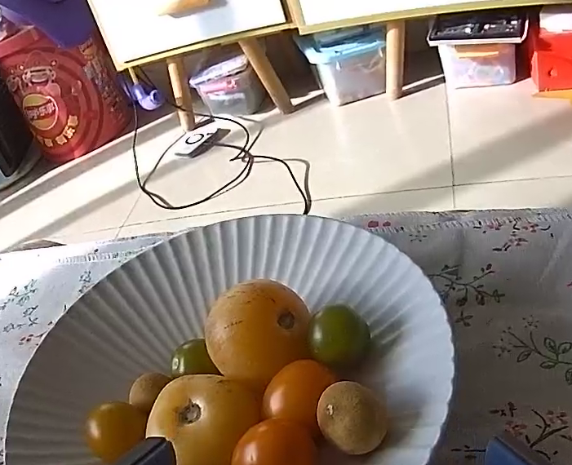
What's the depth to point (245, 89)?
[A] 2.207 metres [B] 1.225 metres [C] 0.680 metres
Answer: B
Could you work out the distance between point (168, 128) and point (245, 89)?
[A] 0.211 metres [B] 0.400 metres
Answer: A
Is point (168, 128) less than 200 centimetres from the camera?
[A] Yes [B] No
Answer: A
